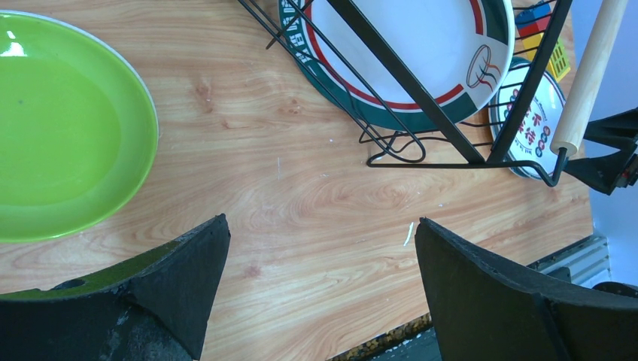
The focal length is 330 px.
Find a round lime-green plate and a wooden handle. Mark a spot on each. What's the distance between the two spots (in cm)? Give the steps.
Round lime-green plate: at (78, 116), depth ≈ 24.0 cm
Wooden handle: at (578, 105), depth ≈ 24.8 cm
Offset in the image plane ≈ 38.0 cm
Depth offset = 24.8 - 24.0 = 0.8 cm
Distance = sqrt(offset in the image plane^2 + depth offset^2) = sqrt(38.0^2 + 0.8^2) = 38.0 cm
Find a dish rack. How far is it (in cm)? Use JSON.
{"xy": [453, 135], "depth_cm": 24.2}
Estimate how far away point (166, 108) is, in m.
0.28
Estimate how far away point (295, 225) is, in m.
0.34
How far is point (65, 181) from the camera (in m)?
0.23
